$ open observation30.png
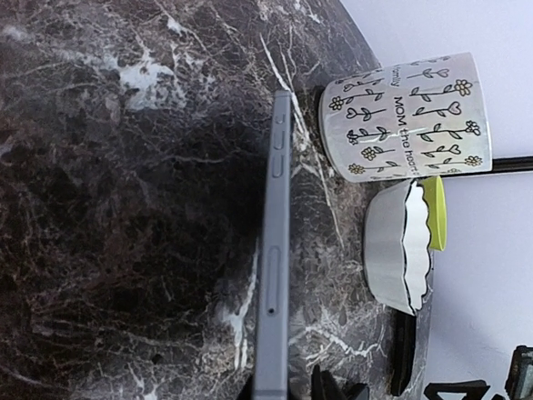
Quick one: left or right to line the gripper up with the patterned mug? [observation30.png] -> Right.
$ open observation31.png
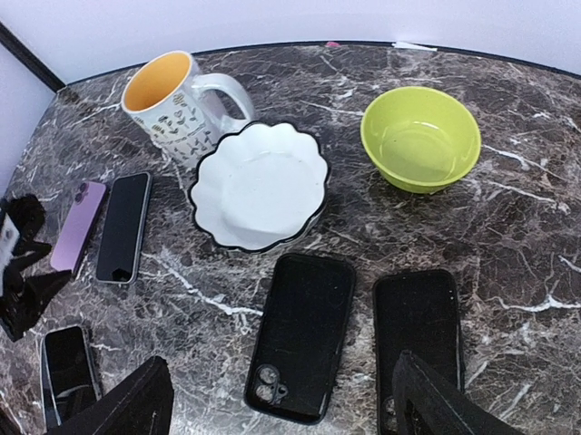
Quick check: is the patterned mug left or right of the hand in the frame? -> Left.
